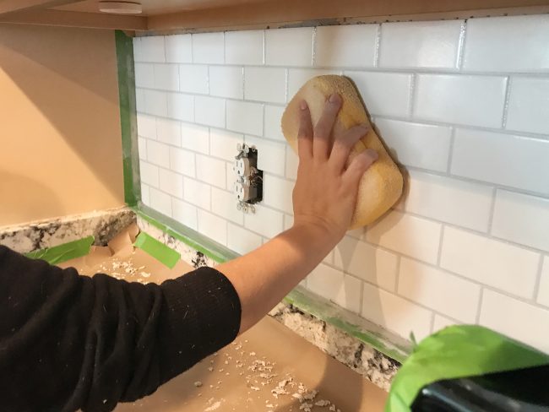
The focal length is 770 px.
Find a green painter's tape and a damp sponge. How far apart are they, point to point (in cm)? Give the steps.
Green painter's tape: at (128, 116), depth ≈ 142.0 cm
Damp sponge: at (347, 117), depth ≈ 89.5 cm
Gap across the image ≈ 35.9 cm
Depth gap = 142.0 − 89.5 = 52.5 cm
Total distance = √(gap across the image² + depth gap²) = √(35.9² + 52.5²) = 63.6 cm
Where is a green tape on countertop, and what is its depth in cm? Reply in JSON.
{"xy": [63, 251], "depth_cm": 137.2}
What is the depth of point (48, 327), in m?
0.662
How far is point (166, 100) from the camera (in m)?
1.296
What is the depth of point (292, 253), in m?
0.812
